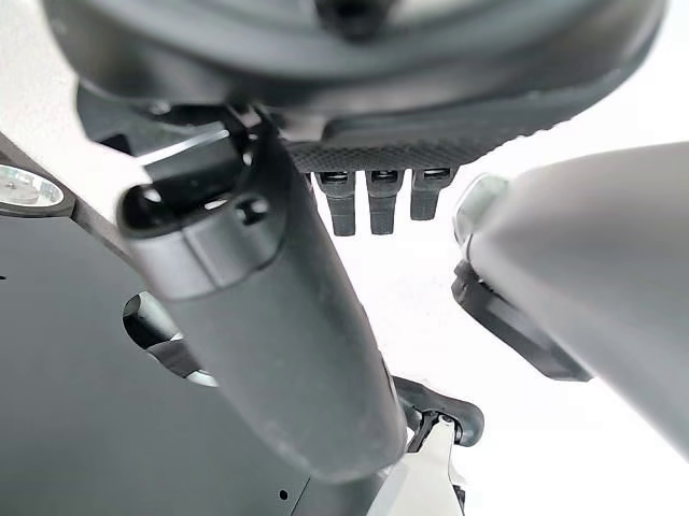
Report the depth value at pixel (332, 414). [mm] about 69 mm
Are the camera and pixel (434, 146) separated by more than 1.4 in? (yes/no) yes
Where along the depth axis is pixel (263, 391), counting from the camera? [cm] about 6.1 cm
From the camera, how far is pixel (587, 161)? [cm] about 16.1 cm
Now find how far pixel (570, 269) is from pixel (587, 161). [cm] about 6.2 cm
